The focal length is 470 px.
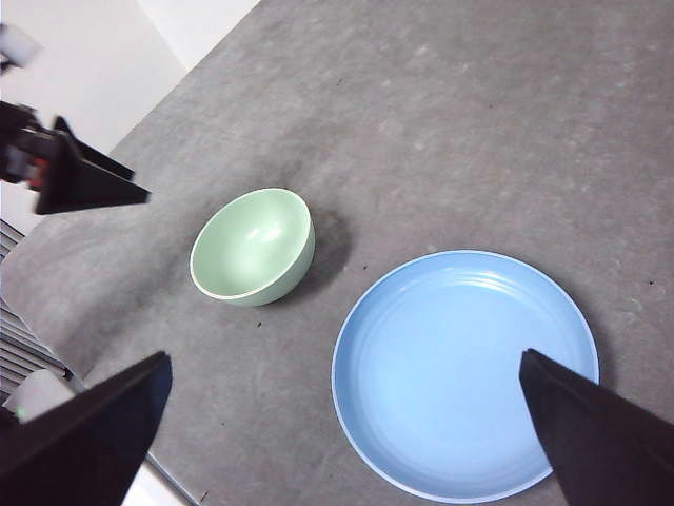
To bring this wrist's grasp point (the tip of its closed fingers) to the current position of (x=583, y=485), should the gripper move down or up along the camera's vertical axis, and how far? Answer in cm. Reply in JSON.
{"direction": "down", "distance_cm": 1.7}

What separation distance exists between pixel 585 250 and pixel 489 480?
0.204m

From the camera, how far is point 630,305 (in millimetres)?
366

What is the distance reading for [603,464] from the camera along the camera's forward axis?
0.291ft

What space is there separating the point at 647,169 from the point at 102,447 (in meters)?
0.470

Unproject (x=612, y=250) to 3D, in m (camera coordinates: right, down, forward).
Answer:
(0.220, -0.001, 0.394)

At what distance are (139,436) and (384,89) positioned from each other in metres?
0.583

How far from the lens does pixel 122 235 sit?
0.644 meters

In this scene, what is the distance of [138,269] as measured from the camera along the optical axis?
594 mm

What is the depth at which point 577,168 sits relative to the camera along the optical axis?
1.477ft

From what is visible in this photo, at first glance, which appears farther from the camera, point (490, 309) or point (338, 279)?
point (338, 279)

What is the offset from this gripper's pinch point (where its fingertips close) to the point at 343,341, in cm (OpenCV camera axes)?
(-0.2, 4.8, 28.6)

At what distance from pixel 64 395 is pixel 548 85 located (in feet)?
2.044

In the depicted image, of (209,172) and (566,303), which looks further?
(209,172)

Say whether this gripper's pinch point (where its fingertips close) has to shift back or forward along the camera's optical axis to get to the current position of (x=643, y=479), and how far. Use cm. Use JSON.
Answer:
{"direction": "back", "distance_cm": 4.5}

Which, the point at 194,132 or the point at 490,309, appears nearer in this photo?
the point at 490,309

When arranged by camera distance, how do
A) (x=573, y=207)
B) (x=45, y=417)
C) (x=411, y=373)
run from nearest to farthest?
(x=45, y=417) < (x=411, y=373) < (x=573, y=207)

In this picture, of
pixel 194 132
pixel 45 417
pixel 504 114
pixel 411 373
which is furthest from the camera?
pixel 194 132

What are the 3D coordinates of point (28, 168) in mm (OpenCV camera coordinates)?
(-241, -64, 363)

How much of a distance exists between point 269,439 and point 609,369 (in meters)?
0.273

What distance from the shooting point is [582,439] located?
0.310ft

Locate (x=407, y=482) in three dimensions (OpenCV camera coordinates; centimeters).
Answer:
(4.3, 16.1, 33.3)

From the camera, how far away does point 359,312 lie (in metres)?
0.419

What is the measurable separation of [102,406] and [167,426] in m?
0.398

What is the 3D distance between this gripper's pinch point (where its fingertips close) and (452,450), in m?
0.265

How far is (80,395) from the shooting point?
97mm

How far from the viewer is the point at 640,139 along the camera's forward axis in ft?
1.453
